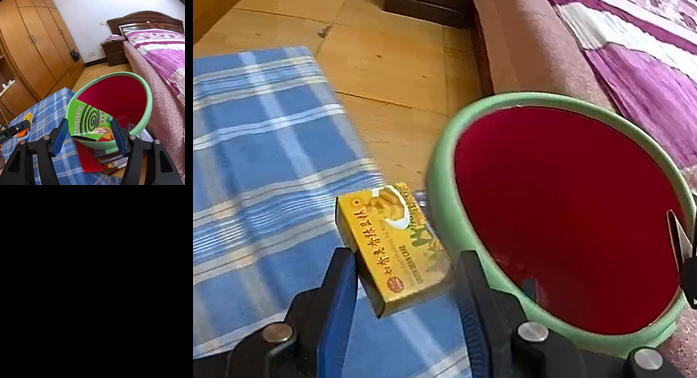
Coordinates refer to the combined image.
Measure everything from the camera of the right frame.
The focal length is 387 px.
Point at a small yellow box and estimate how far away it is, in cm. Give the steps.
Position in the image: (394, 249)
Opposite edges: (368, 190), (419, 302)
Apparent span = sqrt((419 - 368)^2 + (302 - 190)^2) = 123 px
Real span ≈ 4.1 cm
Distance = focal length * real span / apparent span = 387 * 4.1 / 123 = 12.9 cm
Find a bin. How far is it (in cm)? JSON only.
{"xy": [447, 186], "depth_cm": 24.5}
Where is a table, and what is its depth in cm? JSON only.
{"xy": [227, 148], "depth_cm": 26.2}
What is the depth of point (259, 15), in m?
1.519
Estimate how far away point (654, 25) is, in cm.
118.5
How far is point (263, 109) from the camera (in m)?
0.302
